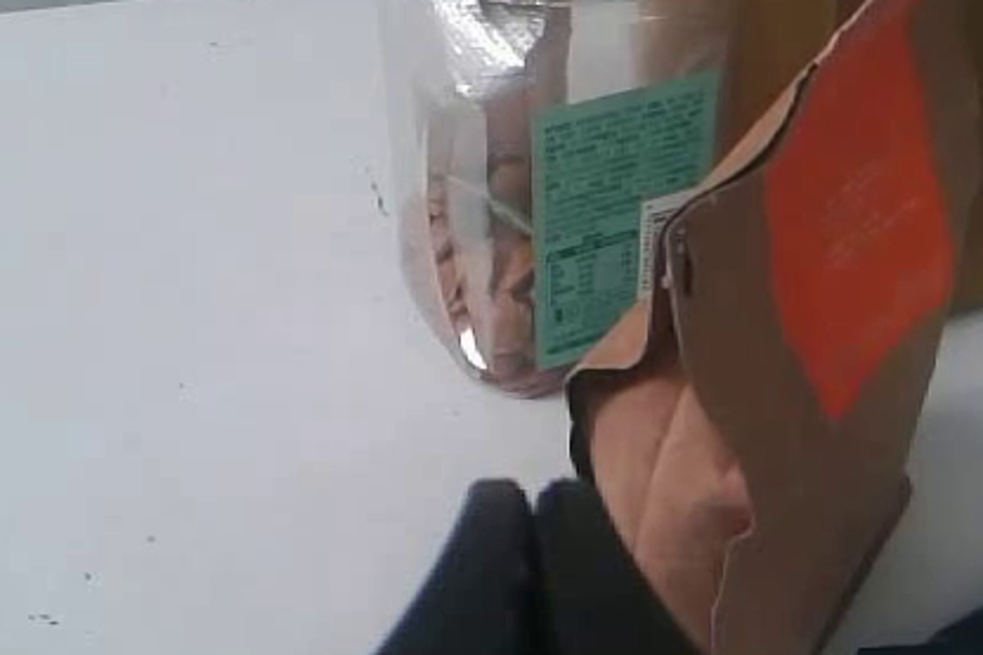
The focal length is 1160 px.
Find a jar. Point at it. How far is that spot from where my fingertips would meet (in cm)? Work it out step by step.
Where the fingertips would meet: at (533, 565), depth ≈ 12.0 cm
Jar: at (554, 1), depth ≈ 31.6 cm
Ahead = object depth - fingertip depth = 31.6 - 12.0 = 19.6 cm
Right of the fingertips ≈ 0.8 cm
Down from the fingertips ≈ -10.1 cm
Total distance = √(ahead² + right² + down²) = √(19.6² + 0.8² + (-10.1)²) = 22.1 cm
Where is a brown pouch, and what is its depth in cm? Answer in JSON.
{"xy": [747, 407], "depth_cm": 21.9}
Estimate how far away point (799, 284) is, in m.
0.230
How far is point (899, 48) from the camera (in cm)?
24.5
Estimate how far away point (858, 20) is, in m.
0.230
